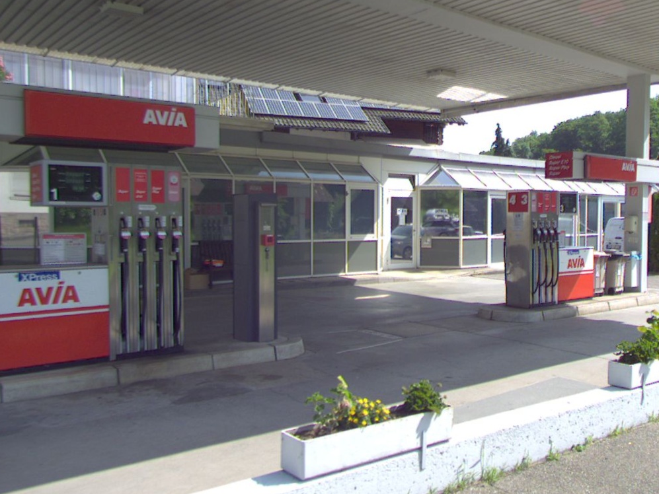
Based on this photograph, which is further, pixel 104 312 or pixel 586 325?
pixel 586 325

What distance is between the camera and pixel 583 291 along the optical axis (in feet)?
38.1

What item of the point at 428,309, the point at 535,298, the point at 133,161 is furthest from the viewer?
the point at 133,161

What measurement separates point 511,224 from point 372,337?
358 cm

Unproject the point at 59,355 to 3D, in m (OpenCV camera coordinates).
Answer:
(-2.57, 1.00, 6.51)

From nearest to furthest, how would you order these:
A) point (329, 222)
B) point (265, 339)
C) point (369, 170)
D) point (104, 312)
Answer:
point (104, 312) → point (265, 339) → point (329, 222) → point (369, 170)

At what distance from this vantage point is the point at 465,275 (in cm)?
1829

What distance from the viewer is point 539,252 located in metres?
10.8

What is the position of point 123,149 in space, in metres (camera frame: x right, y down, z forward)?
(-2.24, -1.03, 7.36)

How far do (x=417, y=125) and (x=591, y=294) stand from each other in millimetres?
24058

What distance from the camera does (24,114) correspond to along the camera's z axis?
6186 millimetres

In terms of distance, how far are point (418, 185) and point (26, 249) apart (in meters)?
10.7

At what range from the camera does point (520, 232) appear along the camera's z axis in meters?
10.9

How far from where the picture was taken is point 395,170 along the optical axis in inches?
740

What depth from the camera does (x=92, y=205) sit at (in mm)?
6646

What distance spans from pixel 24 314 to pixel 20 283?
278mm

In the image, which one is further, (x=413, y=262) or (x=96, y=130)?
(x=413, y=262)

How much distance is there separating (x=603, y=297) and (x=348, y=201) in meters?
7.06

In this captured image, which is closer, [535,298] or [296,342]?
[296,342]

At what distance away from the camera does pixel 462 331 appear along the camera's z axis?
31.0 ft

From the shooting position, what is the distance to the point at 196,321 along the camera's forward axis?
1040 centimetres

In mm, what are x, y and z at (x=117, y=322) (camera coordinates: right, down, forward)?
(-2265, 787, 7293)

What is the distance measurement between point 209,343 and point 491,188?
1401 centimetres
